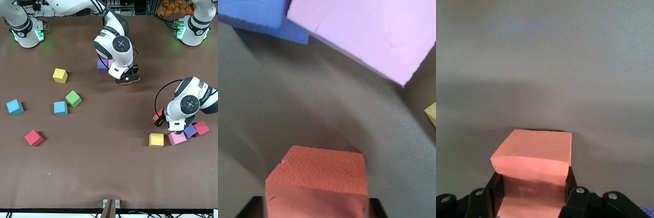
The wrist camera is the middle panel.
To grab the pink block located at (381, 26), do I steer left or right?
right
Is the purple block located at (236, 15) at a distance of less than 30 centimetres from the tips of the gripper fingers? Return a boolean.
true
